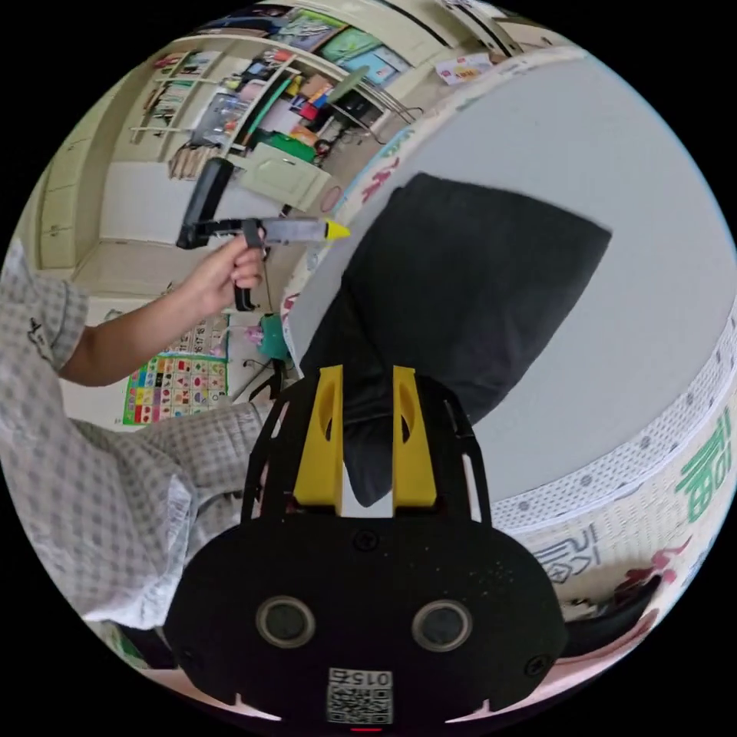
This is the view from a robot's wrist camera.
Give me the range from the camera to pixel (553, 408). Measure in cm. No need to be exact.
14

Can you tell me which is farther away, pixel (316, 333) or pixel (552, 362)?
pixel (316, 333)

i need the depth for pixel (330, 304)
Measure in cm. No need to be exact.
33

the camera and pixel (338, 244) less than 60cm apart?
yes

